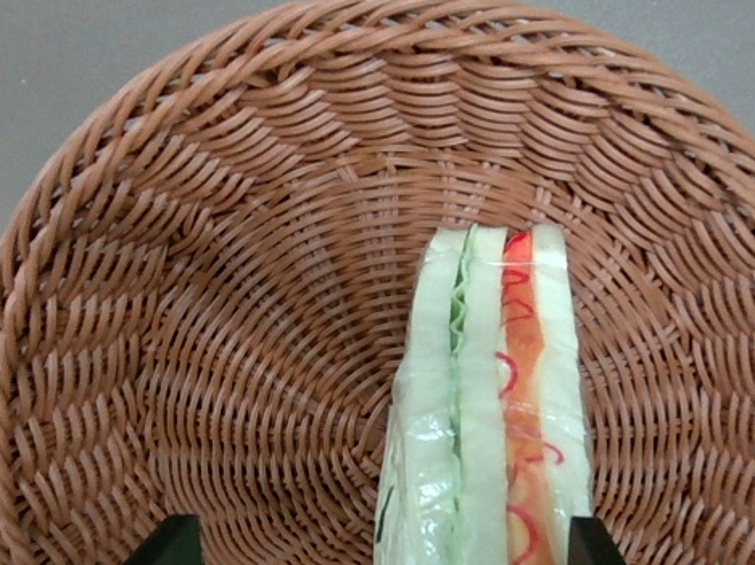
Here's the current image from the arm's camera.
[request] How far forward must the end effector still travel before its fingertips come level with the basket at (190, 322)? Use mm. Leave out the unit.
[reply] 84
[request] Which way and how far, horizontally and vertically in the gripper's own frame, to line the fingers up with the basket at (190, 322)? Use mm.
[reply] 82 left, then 41 up
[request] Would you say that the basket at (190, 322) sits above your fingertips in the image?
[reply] yes
